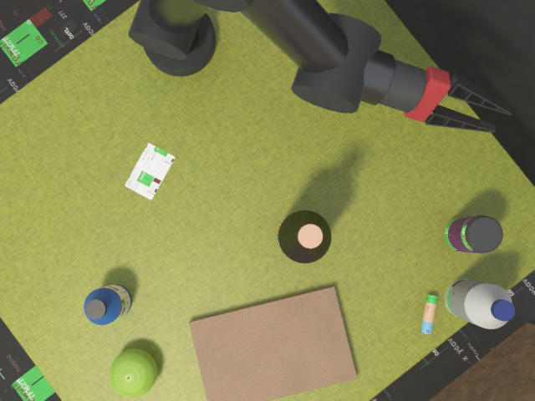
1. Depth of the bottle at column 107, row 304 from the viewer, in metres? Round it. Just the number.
0.94
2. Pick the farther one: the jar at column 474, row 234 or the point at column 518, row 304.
point at column 518, row 304
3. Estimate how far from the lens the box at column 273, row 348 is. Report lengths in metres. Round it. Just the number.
1.02
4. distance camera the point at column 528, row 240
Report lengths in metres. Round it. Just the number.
1.05
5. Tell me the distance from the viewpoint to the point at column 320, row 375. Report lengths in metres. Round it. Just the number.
1.01
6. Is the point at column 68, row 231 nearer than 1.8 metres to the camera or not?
yes
